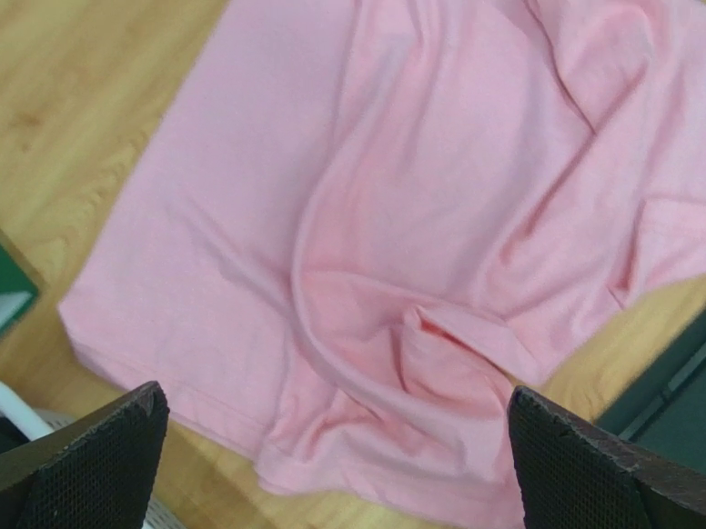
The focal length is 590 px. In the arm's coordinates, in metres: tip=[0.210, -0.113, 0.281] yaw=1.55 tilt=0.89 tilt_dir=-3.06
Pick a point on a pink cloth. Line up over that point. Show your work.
Pink cloth: pixel (430, 198)
Spot straight below the gripper: (383, 354)
Gap right in the image ≈ 0.033 m
Gap up in the image ≈ 0.112 m
Image right, in the arm's axes = (cos(yaw), sin(yaw)) = (cos(1.55), sin(1.55)) = (0.021, 1.000)
Image up, in the arm's axes = (-sin(yaw), cos(yaw)) = (-1.000, 0.021)
Move = gap right · image right + gap up · image up = 0.033 · (0.021, 1.000) + 0.112 · (-1.000, 0.021) = (-0.111, 0.035) m
New position = tip + move = (0.210, -0.113) + (-0.111, 0.035) = (0.099, -0.078) m
Length of the move = √((-0.111)² + 0.035²) = 0.116 m
Lined up to begin with (within 0.02 m)? 0.116 ≥ 0.02, so no
